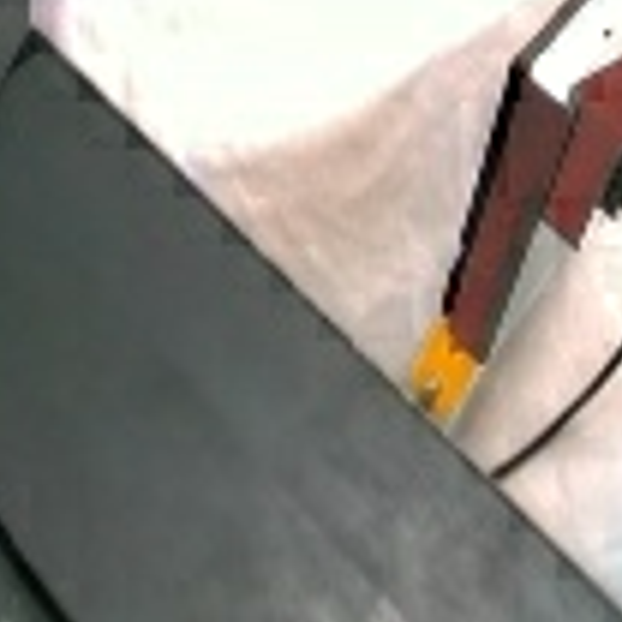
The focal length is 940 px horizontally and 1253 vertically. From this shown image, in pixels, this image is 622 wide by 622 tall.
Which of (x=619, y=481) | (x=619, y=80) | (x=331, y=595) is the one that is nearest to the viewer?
(x=619, y=80)

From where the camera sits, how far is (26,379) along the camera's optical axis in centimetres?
51.5

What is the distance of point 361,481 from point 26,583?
178 millimetres

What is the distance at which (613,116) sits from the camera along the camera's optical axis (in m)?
0.109

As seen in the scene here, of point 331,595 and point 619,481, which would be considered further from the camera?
point 619,481

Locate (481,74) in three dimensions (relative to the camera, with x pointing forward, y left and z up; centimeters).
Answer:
(60.5, -10.7, 11.3)

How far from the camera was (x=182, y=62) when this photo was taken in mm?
694

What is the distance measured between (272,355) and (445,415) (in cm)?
11.7

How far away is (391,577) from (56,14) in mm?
462

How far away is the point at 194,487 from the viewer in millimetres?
493

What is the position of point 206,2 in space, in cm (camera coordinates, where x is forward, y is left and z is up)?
(69.4, 7.9, 17.4)

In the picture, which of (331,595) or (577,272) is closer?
(331,595)

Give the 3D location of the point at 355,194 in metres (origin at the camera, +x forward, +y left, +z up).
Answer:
(0.633, -0.029, 0.059)

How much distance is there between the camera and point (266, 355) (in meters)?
0.539

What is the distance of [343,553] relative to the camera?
483mm

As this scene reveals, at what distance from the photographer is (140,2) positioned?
0.718 m

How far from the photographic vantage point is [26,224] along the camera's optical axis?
1.875 ft

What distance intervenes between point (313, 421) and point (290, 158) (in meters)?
0.179

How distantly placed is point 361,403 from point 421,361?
7.6 centimetres

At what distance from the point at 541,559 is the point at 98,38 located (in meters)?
0.449

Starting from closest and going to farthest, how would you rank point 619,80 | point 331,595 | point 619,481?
point 619,80, point 331,595, point 619,481

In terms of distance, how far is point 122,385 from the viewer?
51.9 cm
